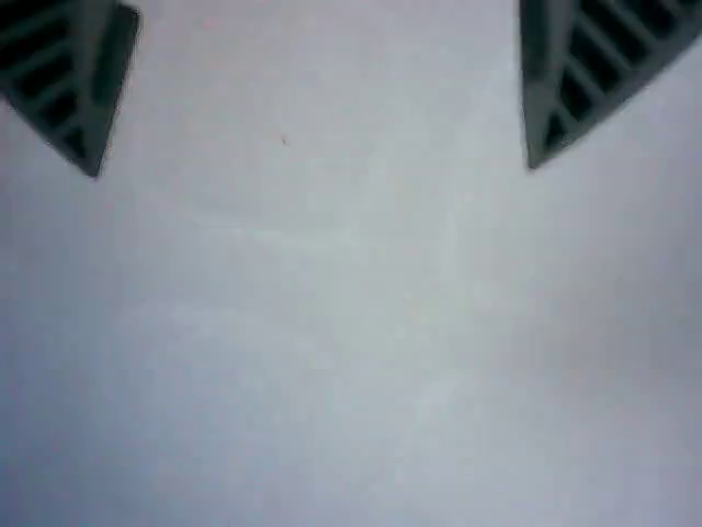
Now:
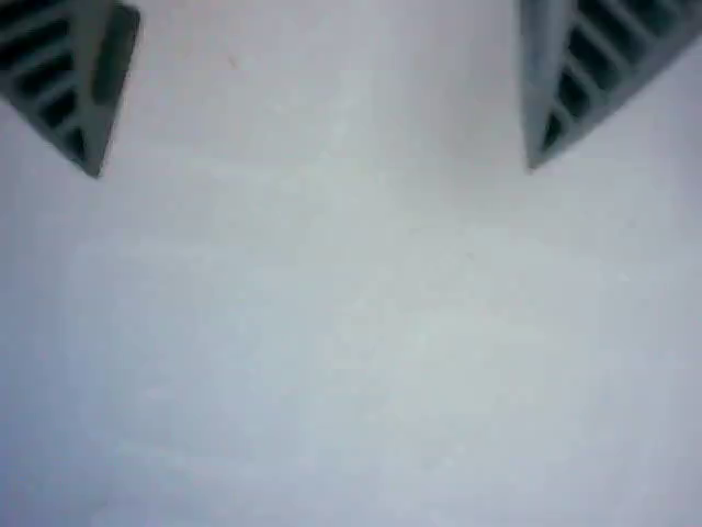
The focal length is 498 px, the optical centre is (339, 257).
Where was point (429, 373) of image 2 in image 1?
[413, 321]
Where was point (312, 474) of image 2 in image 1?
[312, 396]
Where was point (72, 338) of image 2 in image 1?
[125, 292]
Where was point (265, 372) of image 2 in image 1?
[278, 319]
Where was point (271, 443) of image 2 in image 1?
[282, 373]
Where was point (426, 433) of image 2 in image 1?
[404, 368]
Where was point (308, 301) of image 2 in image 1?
[314, 259]
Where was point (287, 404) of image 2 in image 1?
[295, 345]
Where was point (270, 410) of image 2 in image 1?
[281, 349]
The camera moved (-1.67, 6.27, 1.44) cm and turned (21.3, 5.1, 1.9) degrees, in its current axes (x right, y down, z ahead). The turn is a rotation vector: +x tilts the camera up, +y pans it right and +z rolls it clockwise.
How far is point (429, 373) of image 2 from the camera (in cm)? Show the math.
Same point in image 1: (413, 321)
Lens distortion: small
Without the rotation = (413, 321) rotated by (-21.3, -5.1, -1.9) degrees = (380, 525)
Parallax in y = 525 − 373 = 152 px
Pixels from centre = 525 − 257 = 268 px
Depth = (focal length × move down − pixels from centre × move ahead) ÷ parallax = (498 × 6.27 − 268 × 1.44) ÷ 152 = (3122.46 − 385.92) ÷ 152 = 2736.54 ÷ 152 = 18.0 cm
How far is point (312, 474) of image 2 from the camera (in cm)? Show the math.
Same point in image 1: (312, 396)
Lens distortion: small
Without the rotation = (312, 396) rotated by (-21.3, -5.1, -1.9) degrees = (266, 636)
Parallax in y = 636 − 474 = 162 px
Pixels from centre = 636 − 257 = 379 px
Depth = (focal length × move down − pixels from centre × move ahead) ÷ parallax = (498 × 6.27 − 379 × 1.44) ÷ 162 = (3122.46 − 545.76) ÷ 162 = 2576.7 ÷ 162 = 15.9 cm
